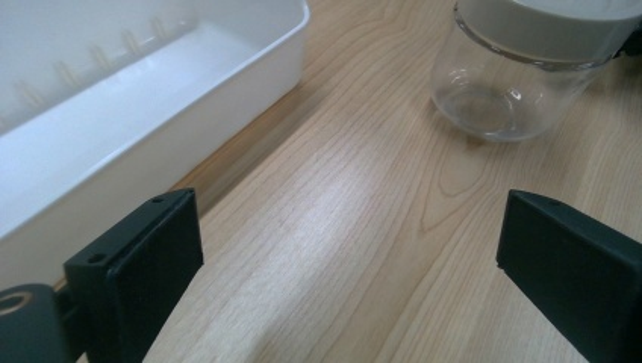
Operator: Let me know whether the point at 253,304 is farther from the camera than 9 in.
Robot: no
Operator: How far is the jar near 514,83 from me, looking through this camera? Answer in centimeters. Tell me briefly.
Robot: Along the camera's viewing axis, the jar near 514,83 is 16.4 cm out.
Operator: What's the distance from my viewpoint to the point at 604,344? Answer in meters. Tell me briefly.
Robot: The camera sees the point at 604,344 at a depth of 0.064 m.
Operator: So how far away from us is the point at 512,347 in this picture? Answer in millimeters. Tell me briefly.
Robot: The camera sees the point at 512,347 at a depth of 142 mm.
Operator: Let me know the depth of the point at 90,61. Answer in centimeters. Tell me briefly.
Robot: The distance from the camera to the point at 90,61 is 22.5 cm.
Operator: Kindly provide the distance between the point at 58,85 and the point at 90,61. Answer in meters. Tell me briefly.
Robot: The point at 58,85 and the point at 90,61 are 0.026 m apart.
